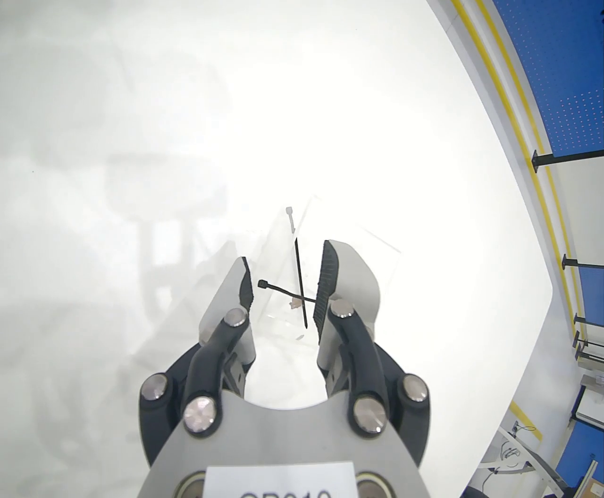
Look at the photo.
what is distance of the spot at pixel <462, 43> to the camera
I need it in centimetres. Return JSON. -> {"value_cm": 123.5}
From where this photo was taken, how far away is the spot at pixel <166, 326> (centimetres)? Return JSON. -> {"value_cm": 15.3}
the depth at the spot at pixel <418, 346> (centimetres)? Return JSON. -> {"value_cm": 27.2}
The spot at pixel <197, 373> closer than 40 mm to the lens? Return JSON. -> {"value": false}
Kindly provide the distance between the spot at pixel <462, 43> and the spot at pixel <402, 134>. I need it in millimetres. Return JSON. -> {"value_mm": 1671}
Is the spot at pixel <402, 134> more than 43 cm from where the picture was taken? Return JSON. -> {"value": false}
